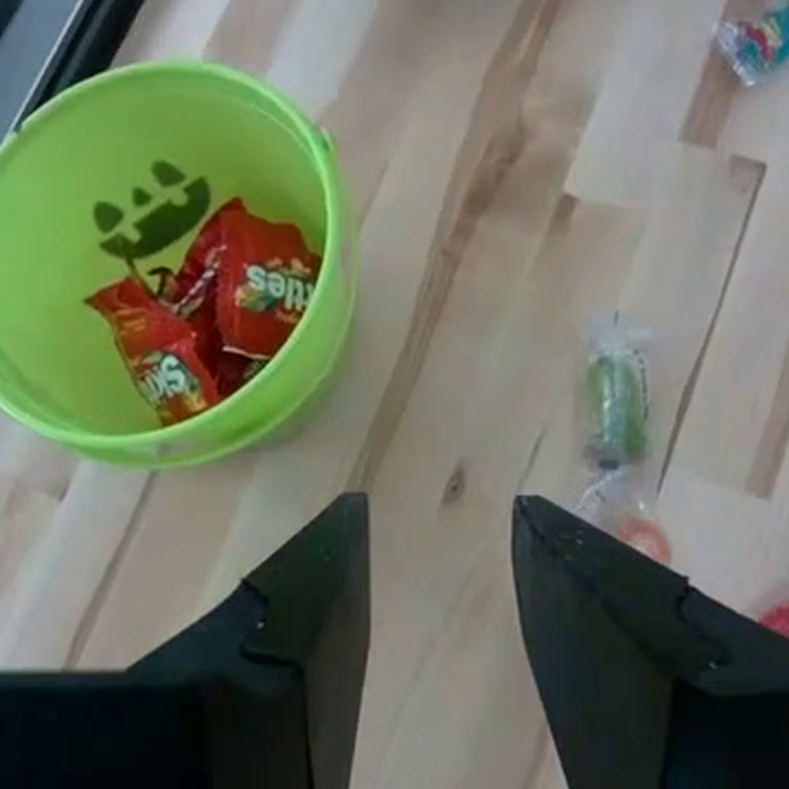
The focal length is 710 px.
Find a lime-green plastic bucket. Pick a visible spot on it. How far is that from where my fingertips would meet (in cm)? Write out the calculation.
Where the fingertips would meet: pixel (444, 525), depth: about 11.0 cm
Lime-green plastic bucket: pixel (169, 139), depth: about 29.6 cm
Forward = object depth - fingertip depth = 29.6 - 11.0 = 18.6 cm
Right of the fingertips: about -9.8 cm
Down from the fingertips: about -12.9 cm
Straight-line distance = sqrt(forward^2 + right^2 + down^2) = sqrt(18.6^2 + (-9.8)^2 + (-12.9)^2) = 24.7 cm
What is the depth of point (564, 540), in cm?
8.8
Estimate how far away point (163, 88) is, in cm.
27.2
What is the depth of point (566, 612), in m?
0.083
